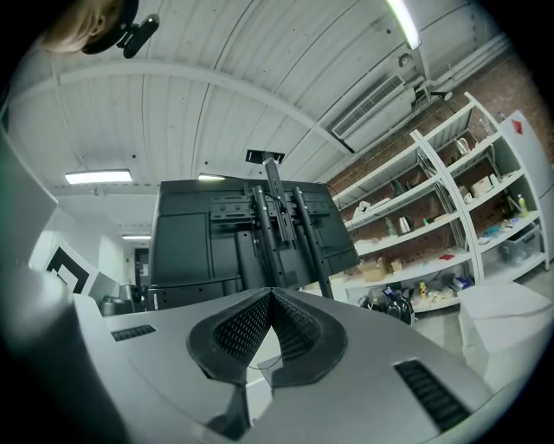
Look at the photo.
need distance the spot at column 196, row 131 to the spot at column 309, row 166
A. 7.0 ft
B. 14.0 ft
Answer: A.
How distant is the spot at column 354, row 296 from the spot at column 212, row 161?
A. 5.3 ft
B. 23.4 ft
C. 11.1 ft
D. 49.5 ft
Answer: C.
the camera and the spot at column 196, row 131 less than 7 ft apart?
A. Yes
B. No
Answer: A.
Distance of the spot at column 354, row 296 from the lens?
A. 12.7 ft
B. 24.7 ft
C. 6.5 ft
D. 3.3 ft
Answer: C.
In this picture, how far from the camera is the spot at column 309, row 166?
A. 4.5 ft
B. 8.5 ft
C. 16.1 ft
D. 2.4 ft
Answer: B.
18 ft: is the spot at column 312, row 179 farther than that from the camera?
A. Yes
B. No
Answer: B.
